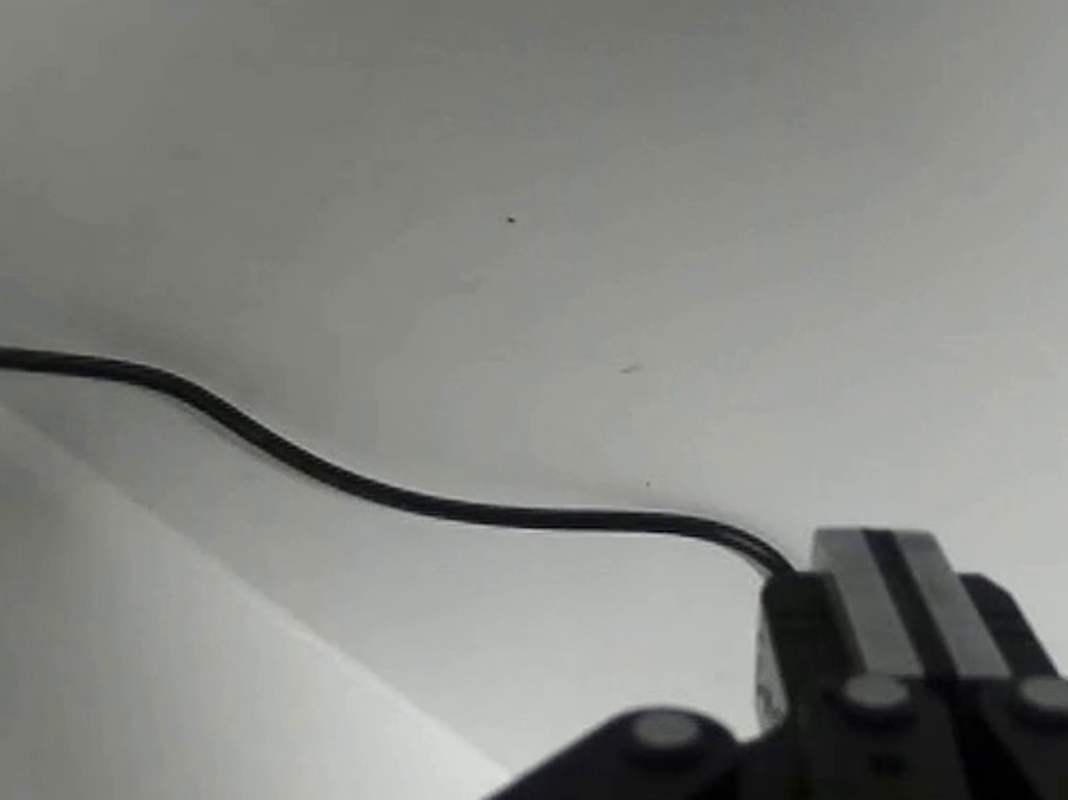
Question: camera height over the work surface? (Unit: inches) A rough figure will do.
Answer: about 14 in

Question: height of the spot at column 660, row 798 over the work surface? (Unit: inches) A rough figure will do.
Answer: about 11 in

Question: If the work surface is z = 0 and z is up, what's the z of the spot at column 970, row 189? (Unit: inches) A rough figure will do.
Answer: about 0 in

